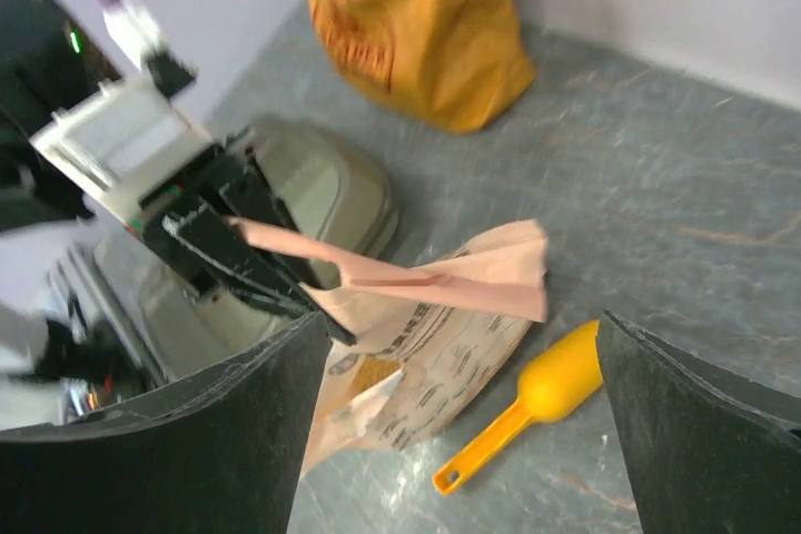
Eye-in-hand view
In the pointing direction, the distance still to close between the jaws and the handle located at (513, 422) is 9.5 cm.
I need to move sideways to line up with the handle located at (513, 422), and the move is 4.7 cm right.
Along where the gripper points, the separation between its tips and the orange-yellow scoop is 11.5 cm.
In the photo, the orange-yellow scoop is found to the right of the gripper.
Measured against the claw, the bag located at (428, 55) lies left.
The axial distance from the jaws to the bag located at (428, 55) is 42.8 cm.
